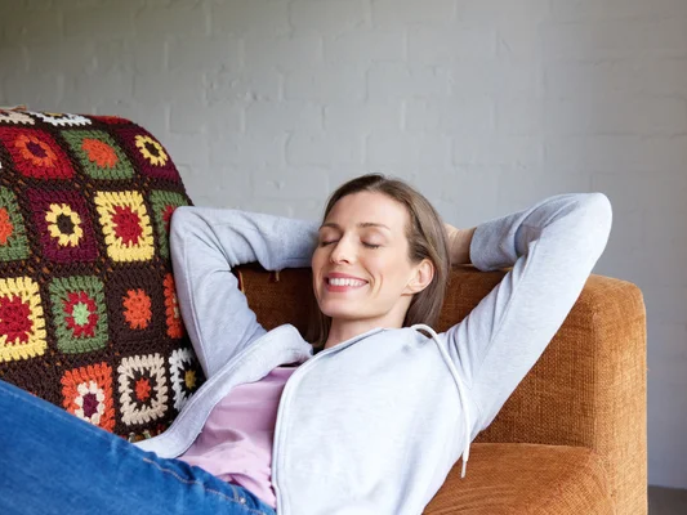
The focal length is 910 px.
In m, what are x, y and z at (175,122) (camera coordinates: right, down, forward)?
(-0.54, -0.44, 2.95)

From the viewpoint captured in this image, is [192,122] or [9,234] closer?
[9,234]

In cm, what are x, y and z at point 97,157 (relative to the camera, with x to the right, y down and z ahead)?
(-40, -16, 149)

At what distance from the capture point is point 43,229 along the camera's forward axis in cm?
135

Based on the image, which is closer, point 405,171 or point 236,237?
point 236,237

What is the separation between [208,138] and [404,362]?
5.78ft

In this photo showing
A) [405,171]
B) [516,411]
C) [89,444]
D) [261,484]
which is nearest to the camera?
[89,444]

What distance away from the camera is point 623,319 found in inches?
56.2

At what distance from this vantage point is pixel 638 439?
1.48 m

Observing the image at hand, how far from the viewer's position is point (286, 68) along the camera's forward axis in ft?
9.12

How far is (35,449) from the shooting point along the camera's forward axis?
3.19 feet

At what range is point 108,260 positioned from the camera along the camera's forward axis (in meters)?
1.44

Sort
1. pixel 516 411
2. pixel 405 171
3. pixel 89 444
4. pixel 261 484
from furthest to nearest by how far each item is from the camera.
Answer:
pixel 405 171
pixel 516 411
pixel 261 484
pixel 89 444

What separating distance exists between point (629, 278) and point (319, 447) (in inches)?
58.4

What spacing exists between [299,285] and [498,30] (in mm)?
1188

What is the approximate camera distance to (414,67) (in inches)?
103

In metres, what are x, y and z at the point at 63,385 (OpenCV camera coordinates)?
(-0.41, 0.19, 1.34)

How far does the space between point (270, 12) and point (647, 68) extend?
1131mm

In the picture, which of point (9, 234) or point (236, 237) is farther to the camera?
point (236, 237)

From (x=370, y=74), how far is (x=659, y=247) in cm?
95

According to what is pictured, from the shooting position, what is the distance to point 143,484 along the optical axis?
1.02m

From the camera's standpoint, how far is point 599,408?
136 cm

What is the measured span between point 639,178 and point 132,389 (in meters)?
1.52
